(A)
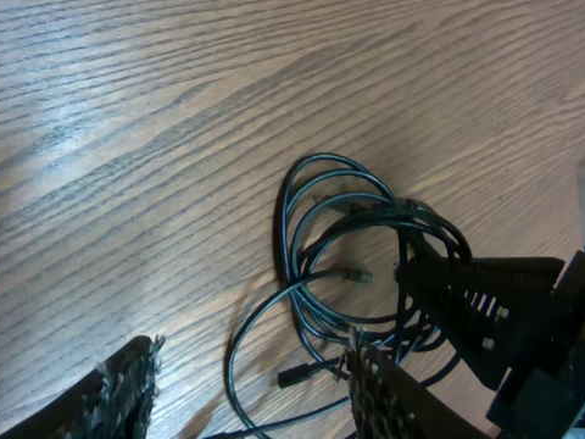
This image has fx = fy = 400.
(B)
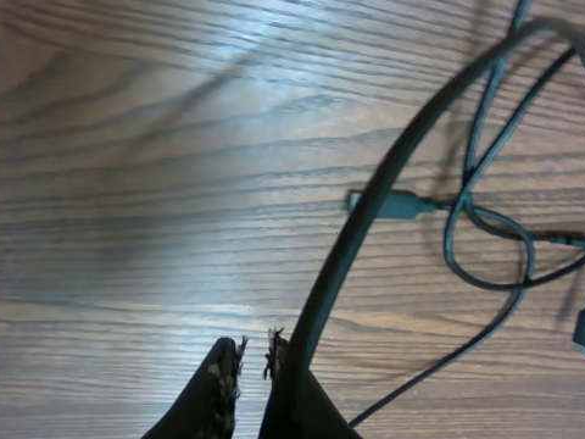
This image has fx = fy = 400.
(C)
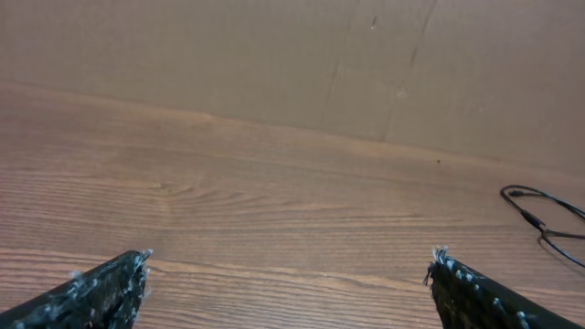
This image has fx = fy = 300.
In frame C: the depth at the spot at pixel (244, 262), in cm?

I'd estimate 30.3 centimetres.

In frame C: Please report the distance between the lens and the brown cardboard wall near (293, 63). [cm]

Around 57.0 centimetres.

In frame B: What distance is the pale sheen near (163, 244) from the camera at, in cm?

Close to 19.5 centimetres.

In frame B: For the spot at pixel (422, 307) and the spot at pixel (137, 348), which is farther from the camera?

the spot at pixel (422, 307)

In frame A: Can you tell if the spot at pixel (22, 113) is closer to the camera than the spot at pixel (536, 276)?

yes

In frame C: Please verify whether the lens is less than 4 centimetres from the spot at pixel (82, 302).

no

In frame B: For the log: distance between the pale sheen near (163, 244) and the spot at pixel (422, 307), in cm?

Somewhere around 16.2 centimetres.

